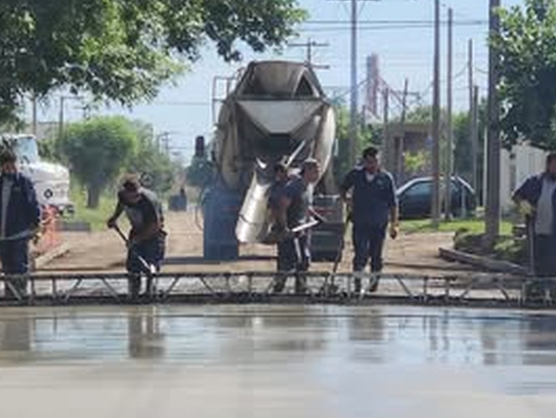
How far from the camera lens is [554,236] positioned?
2639 cm

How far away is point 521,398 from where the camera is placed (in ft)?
48.5

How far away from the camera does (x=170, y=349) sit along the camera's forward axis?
61.1 ft

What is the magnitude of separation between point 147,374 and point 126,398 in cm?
162

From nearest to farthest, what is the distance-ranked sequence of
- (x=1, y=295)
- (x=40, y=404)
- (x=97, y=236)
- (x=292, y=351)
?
(x=40, y=404)
(x=292, y=351)
(x=1, y=295)
(x=97, y=236)

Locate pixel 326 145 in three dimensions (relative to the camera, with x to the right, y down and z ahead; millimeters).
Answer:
(858, -1119, 41968)

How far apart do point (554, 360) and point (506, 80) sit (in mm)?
37179

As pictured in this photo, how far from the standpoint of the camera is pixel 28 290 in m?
26.2

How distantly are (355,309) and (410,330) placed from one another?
3.22 m

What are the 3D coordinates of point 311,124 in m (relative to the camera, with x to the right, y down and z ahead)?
(0.59, -1.48, 41.57)

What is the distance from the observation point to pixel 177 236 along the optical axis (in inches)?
2387

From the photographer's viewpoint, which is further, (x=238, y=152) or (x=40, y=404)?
(x=238, y=152)

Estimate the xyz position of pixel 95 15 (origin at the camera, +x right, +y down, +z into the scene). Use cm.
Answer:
(-256, -271, 3318)

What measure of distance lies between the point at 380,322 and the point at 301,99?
1973 cm

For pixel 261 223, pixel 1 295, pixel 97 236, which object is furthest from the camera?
pixel 97 236

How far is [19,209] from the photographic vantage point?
25.7 metres

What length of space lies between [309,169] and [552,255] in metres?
3.38

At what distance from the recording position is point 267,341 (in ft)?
63.9

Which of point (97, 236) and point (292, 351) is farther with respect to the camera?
point (97, 236)

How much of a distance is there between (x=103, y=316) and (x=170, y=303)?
6.59ft

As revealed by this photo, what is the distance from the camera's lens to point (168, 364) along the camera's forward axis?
1717 cm

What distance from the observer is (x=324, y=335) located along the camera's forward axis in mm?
20271

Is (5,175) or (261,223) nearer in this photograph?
(5,175)
